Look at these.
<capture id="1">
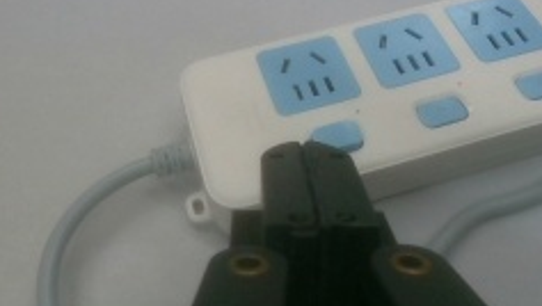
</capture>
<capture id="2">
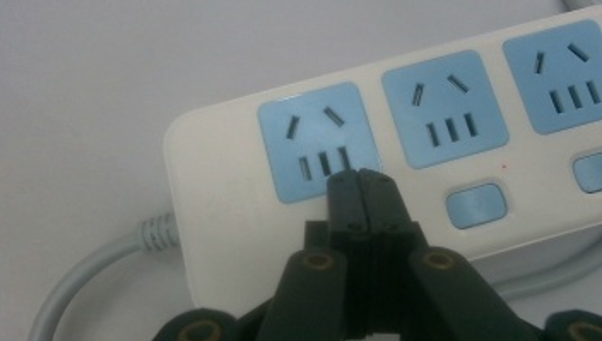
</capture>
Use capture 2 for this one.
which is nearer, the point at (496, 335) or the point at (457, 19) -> the point at (496, 335)
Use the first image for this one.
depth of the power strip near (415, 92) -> about 19.1 cm
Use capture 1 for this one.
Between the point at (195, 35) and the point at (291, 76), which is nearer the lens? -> the point at (291, 76)
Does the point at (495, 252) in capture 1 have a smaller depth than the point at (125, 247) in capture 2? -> no
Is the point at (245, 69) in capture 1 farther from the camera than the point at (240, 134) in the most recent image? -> yes
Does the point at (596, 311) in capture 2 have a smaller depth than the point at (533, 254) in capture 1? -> yes
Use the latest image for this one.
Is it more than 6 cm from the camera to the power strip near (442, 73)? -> yes
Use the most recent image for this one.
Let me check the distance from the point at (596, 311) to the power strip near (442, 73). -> about 10.4 cm
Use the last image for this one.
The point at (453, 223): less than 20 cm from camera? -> yes
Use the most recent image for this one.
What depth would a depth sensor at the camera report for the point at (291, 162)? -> about 11.8 cm
